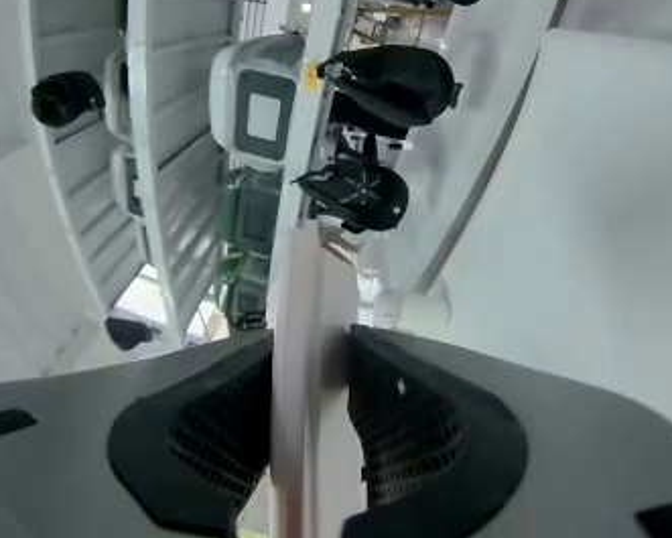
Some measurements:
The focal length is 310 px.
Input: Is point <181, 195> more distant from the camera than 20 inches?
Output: Yes
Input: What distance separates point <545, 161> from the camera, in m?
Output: 0.353 metres
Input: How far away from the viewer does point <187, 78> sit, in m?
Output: 0.770 metres
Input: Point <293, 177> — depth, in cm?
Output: 68.6 centimetres
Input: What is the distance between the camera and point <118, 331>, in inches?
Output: 51.8 inches
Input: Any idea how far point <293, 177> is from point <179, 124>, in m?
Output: 0.490 metres
